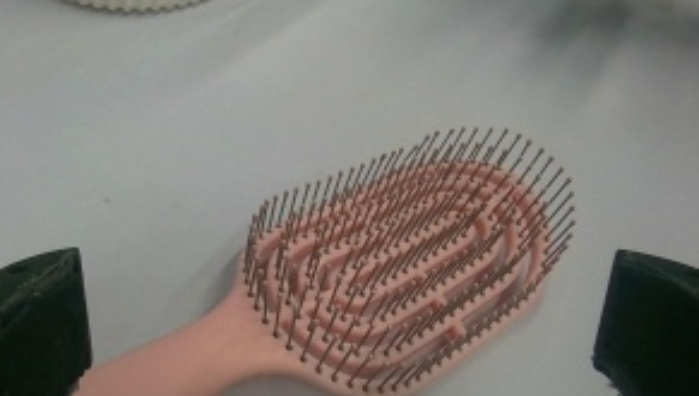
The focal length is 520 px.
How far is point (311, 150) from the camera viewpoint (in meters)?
0.226

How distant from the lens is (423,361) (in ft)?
0.533

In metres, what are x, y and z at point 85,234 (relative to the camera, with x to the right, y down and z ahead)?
(-0.092, 0.012, 0.172)

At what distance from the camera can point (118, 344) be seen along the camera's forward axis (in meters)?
0.149

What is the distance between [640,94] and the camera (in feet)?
1.044

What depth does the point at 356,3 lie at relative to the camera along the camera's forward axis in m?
0.322

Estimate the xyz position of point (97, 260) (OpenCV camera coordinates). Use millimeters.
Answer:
(-85, 21, 166)

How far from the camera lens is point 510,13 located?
0.356 m

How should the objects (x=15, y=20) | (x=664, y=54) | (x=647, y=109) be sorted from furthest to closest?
(x=664, y=54)
(x=647, y=109)
(x=15, y=20)

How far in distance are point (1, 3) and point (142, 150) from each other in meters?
0.126

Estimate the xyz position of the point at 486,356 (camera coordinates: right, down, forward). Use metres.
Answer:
(0.045, 0.053, 0.177)

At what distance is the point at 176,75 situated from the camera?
0.240 meters

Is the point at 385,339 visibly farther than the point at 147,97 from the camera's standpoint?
No

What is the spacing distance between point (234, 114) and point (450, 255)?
0.113 metres

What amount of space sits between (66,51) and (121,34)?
0.029 metres

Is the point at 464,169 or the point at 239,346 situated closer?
the point at 239,346

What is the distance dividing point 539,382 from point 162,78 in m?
0.199

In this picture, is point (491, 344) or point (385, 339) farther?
point (491, 344)

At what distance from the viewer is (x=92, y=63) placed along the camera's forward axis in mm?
232

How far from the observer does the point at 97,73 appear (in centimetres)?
22.9

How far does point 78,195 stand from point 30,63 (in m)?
0.084

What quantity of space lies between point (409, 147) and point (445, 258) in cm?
7.2

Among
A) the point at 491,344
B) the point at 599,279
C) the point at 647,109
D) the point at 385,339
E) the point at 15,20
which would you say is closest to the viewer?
the point at 385,339
